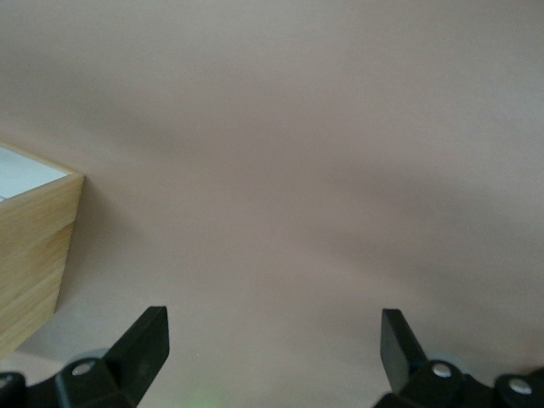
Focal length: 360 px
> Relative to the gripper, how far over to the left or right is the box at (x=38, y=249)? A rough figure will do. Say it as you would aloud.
Left by thirty-two centimetres.
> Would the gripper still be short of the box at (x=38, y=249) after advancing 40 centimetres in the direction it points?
Nope.
